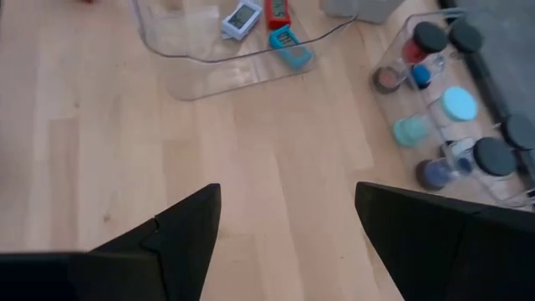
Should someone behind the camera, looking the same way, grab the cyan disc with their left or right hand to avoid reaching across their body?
Right.

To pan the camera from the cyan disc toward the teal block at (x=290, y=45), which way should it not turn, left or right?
Right.

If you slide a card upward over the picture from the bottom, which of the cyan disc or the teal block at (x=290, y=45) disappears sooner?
The cyan disc.

